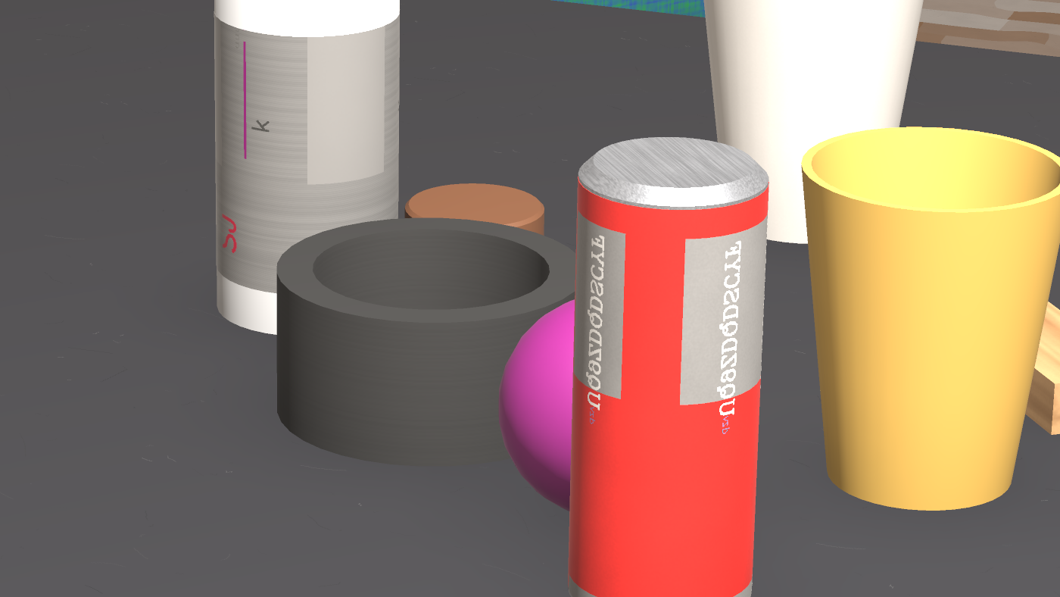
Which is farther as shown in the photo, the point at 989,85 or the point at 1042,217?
the point at 989,85

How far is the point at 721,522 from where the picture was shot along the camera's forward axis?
1102 mm

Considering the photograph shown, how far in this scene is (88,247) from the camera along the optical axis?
1.411 m

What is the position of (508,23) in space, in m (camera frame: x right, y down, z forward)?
(-0.009, -0.118, 1.691)

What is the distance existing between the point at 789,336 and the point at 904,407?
0.158 metres

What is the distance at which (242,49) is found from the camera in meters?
1.303

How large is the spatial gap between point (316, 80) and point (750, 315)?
0.261m

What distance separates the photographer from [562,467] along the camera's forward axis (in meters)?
1.160

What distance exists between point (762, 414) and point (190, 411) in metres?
0.185

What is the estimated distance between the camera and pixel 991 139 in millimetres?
1224

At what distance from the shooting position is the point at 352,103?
4.289 ft

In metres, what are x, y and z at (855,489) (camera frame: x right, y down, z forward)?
(0.100, 0.059, 1.209)

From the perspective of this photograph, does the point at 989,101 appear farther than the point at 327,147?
Yes

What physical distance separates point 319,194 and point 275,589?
0.213 meters

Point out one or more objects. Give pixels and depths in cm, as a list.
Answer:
- can [666, 370]: 108.1 cm

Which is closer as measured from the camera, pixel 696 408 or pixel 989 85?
pixel 696 408

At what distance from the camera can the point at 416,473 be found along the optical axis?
1.221 metres

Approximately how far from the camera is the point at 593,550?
3.640 ft
